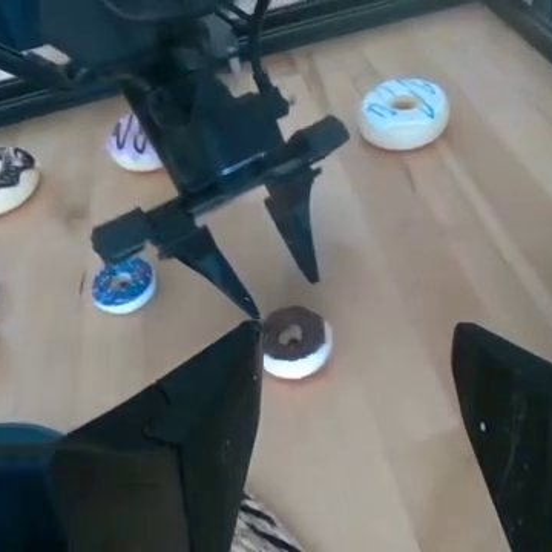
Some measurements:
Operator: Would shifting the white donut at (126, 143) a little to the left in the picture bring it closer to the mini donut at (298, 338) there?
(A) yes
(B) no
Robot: B
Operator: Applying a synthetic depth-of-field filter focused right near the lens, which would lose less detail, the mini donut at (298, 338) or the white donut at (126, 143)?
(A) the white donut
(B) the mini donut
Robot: B
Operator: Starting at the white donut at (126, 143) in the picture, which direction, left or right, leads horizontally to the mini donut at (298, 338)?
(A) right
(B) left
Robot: A
